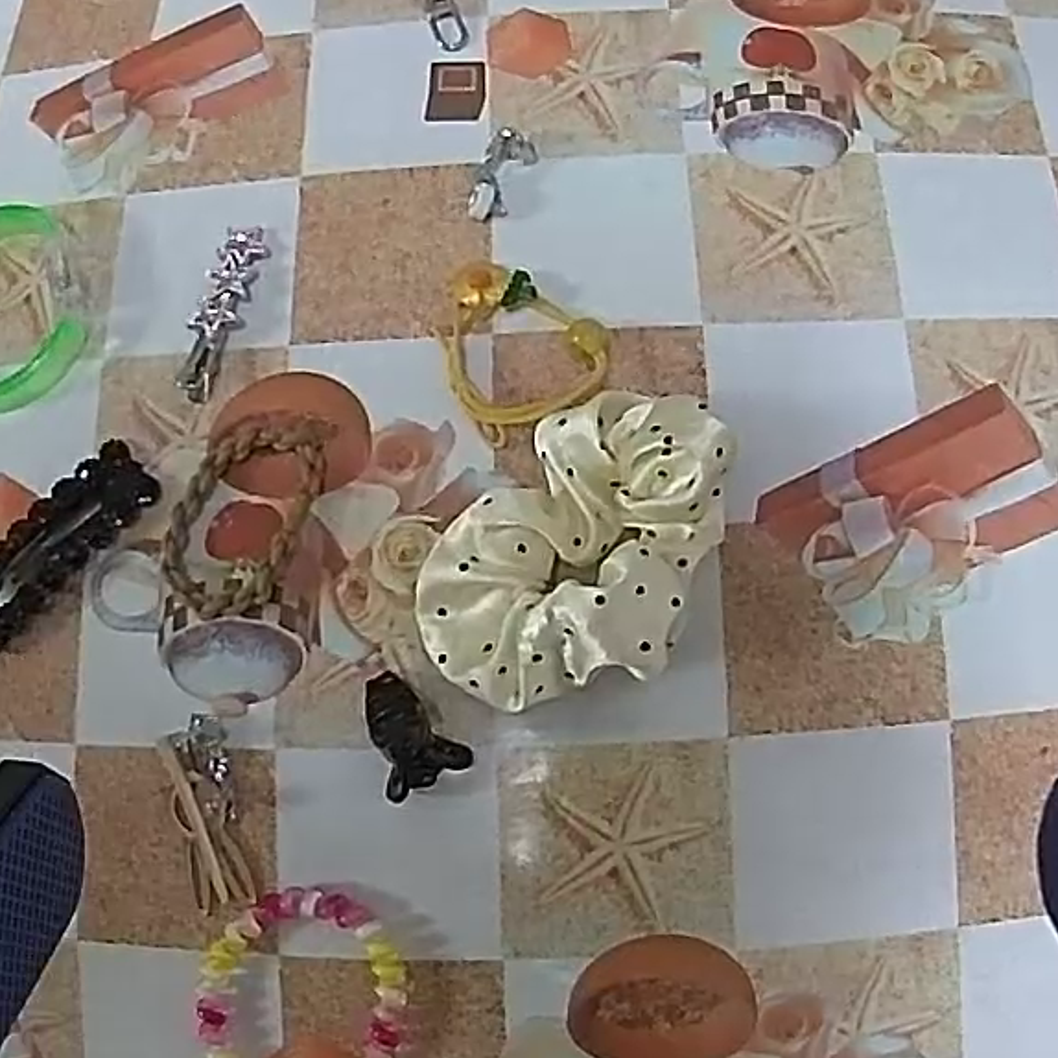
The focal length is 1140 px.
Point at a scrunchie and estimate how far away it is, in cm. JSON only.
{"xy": [550, 587], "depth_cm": 31.8}
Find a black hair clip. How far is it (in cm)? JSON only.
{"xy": [80, 518], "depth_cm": 33.7}
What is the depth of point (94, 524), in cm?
33.7
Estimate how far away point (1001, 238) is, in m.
0.360
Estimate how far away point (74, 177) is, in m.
0.382
